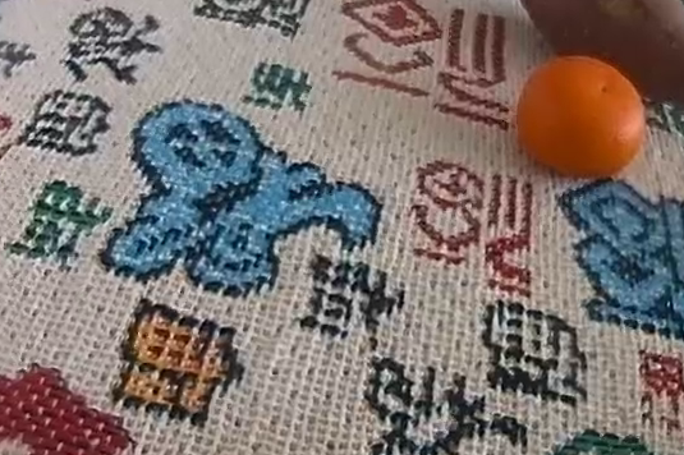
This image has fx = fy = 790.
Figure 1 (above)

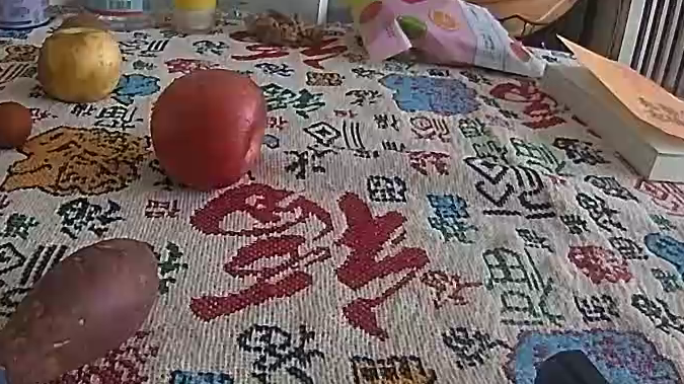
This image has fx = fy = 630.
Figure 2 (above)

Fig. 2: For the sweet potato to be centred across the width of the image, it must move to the right.
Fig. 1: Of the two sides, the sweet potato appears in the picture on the right.
